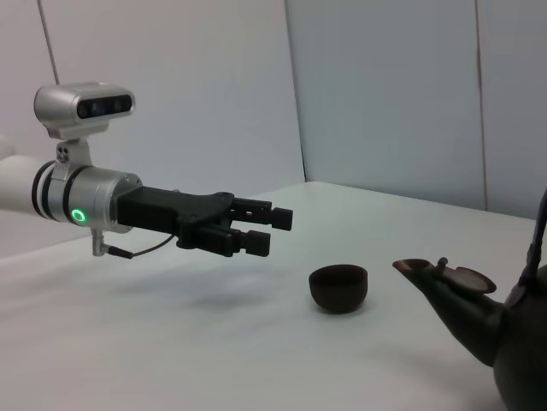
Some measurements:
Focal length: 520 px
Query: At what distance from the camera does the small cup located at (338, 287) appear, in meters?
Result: 0.431 m
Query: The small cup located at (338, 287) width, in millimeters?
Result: 48 mm
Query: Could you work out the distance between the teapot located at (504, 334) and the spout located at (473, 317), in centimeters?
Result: 1.7 cm
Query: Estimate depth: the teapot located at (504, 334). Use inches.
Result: 9.9 in
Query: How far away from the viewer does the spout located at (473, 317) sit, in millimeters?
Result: 265 mm
